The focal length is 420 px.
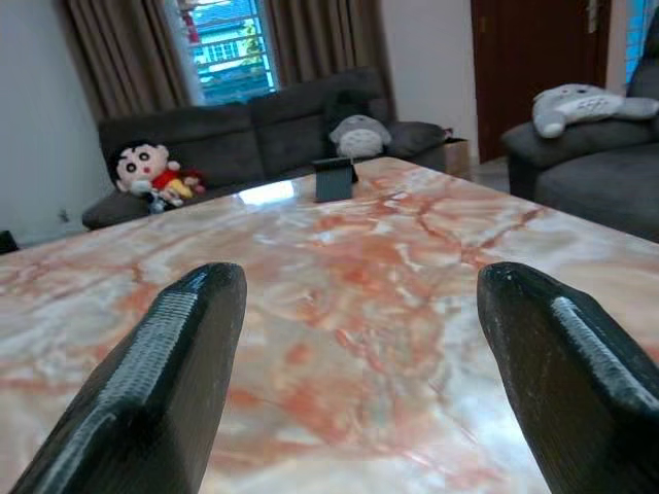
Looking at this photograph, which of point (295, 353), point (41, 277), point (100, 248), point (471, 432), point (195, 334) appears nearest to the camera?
point (195, 334)

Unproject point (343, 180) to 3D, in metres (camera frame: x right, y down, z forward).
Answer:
(0.022, -0.112, 0.734)

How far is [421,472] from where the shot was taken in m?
0.226

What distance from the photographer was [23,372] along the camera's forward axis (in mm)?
403

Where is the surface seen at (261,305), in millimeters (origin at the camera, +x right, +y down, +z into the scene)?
(-72, 63, 431)

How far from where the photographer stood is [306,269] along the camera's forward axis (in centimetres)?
49.1

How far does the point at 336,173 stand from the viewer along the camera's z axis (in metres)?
0.745

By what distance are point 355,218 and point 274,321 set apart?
26.2 centimetres

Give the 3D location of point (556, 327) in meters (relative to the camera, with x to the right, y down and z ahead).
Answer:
(0.038, 0.014, 0.069)

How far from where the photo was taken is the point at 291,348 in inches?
13.94

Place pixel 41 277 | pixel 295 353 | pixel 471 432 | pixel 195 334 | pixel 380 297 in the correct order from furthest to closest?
pixel 41 277, pixel 380 297, pixel 295 353, pixel 471 432, pixel 195 334

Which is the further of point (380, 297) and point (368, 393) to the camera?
point (380, 297)

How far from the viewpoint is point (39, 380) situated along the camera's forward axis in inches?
15.13

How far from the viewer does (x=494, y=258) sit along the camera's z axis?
427mm

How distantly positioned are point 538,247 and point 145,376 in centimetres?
44.8

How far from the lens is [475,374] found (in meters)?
0.285

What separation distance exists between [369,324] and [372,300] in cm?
4.1

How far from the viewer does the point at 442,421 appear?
0.255 meters

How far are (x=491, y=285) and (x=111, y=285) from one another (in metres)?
0.579

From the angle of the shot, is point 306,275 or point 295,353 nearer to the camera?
point 295,353

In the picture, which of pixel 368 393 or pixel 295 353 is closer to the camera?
pixel 368 393

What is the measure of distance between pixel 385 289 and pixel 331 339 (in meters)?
0.086

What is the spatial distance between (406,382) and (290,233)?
35.9 centimetres
